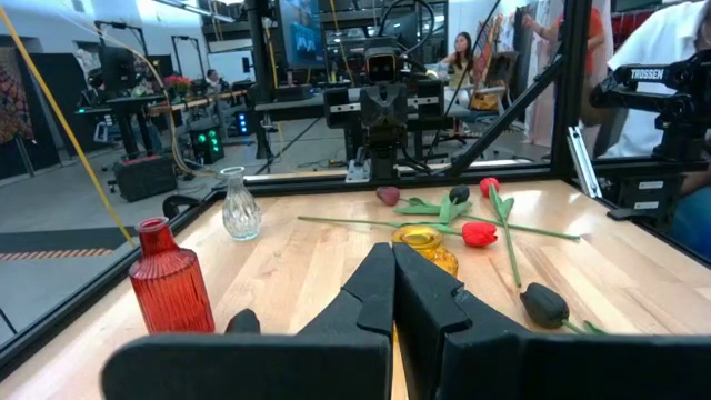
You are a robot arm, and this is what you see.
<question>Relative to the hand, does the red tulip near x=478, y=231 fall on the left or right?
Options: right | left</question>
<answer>right</answer>
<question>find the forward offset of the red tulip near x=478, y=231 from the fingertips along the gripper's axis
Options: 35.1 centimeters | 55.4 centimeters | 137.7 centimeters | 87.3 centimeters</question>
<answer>35.1 centimeters</answer>
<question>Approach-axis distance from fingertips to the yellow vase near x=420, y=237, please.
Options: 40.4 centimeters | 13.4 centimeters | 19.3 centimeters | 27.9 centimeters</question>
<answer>19.3 centimeters</answer>
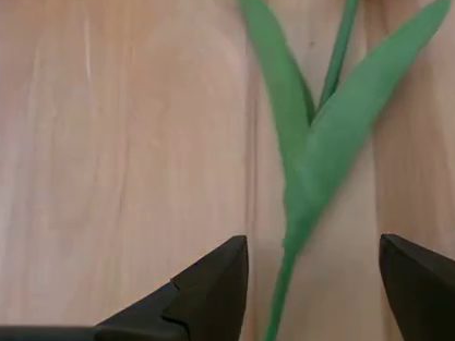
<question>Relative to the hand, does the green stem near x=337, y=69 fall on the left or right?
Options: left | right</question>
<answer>right</answer>
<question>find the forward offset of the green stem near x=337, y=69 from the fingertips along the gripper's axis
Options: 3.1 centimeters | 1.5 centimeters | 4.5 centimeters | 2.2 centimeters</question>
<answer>4.5 centimeters</answer>
